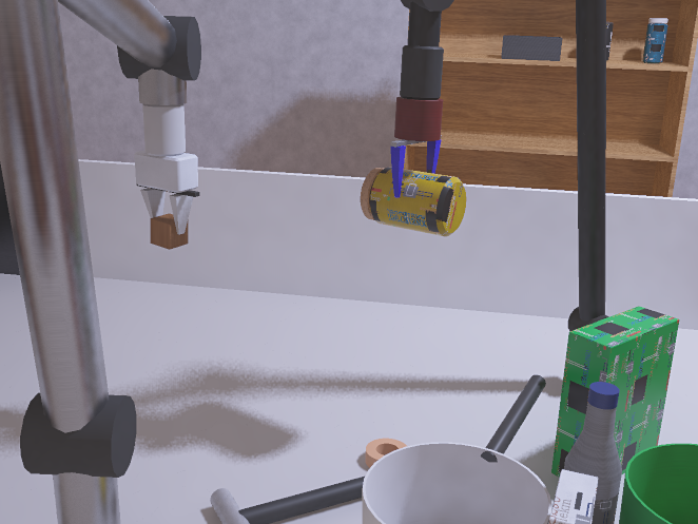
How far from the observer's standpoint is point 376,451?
3.532 ft

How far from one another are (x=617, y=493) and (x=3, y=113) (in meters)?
0.702

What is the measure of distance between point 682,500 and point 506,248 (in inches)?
28.84

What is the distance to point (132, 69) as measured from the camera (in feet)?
3.281

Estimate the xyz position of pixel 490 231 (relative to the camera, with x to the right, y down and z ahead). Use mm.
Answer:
(292, -63, 1598)

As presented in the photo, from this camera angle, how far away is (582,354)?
0.994 meters

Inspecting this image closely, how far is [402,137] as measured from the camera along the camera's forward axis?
1023mm

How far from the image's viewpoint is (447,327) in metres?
1.563

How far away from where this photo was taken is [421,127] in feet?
3.315

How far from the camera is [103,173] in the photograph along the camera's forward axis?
1711 millimetres

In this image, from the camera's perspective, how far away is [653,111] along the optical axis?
2.661 meters

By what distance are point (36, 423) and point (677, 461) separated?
2.389 feet

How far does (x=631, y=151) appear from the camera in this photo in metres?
2.536

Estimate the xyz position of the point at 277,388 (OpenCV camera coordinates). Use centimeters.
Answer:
(-11.8, 21.0, 129.1)

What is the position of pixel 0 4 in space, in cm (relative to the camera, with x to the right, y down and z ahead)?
(-26.0, -19.2, 58.8)
